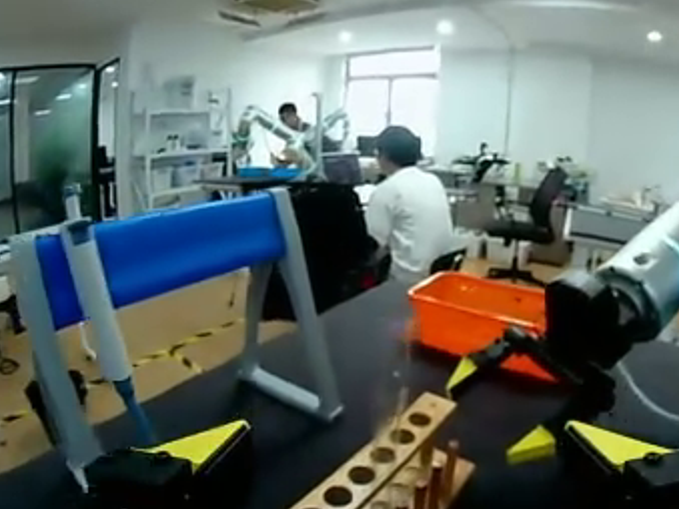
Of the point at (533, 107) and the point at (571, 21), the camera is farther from the point at (533, 107).
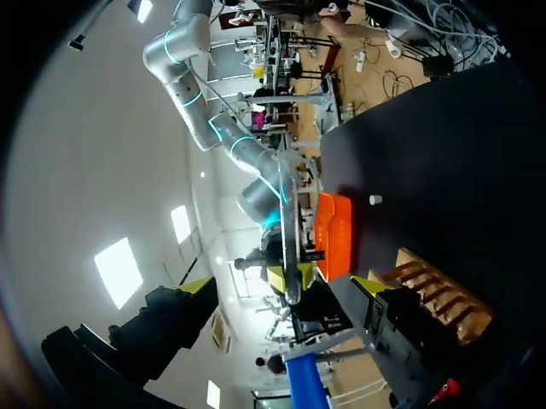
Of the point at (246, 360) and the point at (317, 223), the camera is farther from the point at (246, 360).
